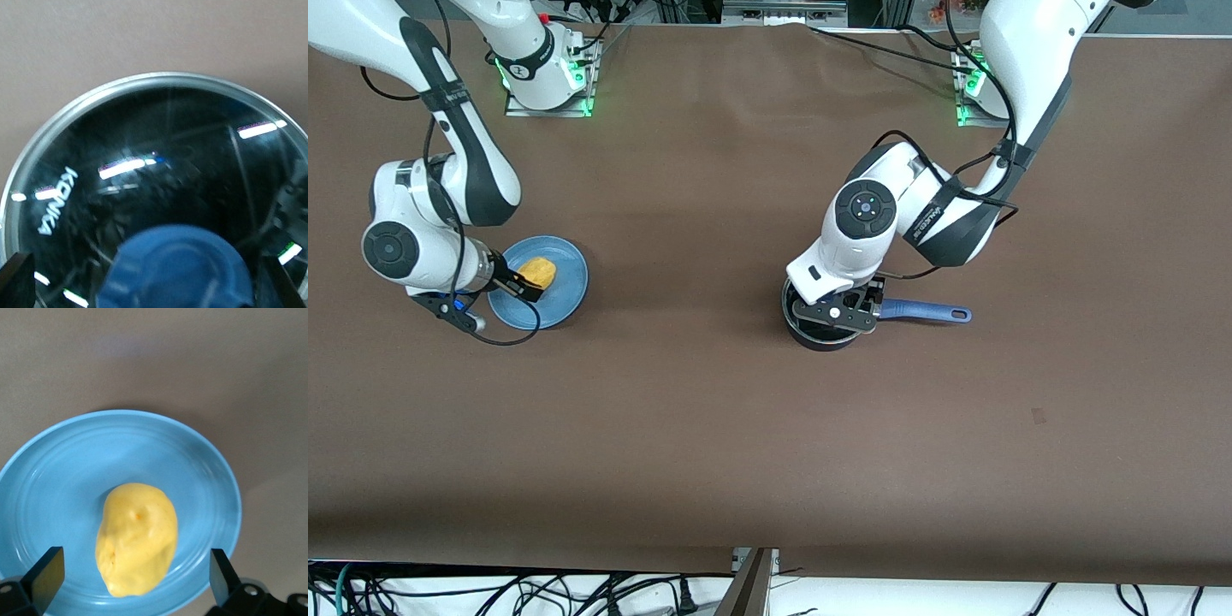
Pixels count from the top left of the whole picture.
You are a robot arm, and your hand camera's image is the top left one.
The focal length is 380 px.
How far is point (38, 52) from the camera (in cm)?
25.7
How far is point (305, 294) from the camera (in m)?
0.183
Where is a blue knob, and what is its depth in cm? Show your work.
Pixel: (173, 291)
Edge pixels: (101, 287), (251, 287)
Span in pixels = 251 − 101 = 150 px
Actual span ≈ 5.9 cm
Depth = focal length × actual span / span in pixels = 380 × 5.9 / 150 = 14.9 cm
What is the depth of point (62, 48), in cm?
25.7
